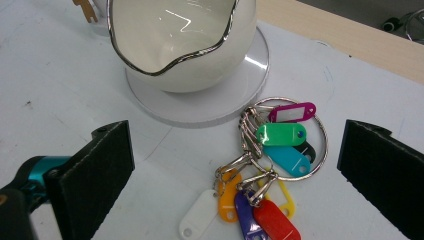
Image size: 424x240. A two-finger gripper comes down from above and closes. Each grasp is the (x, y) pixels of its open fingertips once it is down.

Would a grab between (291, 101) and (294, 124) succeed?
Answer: Yes

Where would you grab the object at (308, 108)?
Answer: [[287, 101], [295, 126]]

